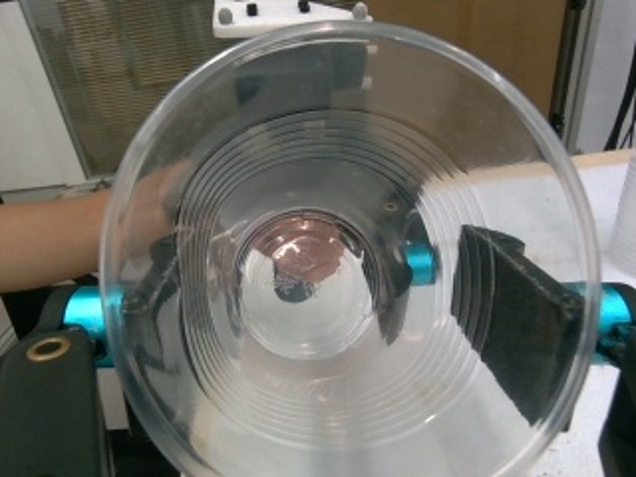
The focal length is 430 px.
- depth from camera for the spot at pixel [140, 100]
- roughly 230 cm
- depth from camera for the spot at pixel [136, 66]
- roughly 223 cm
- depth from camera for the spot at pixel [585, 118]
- roughly 201 cm
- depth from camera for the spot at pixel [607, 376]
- roughly 28 cm
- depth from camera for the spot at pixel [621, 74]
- roughly 183 cm
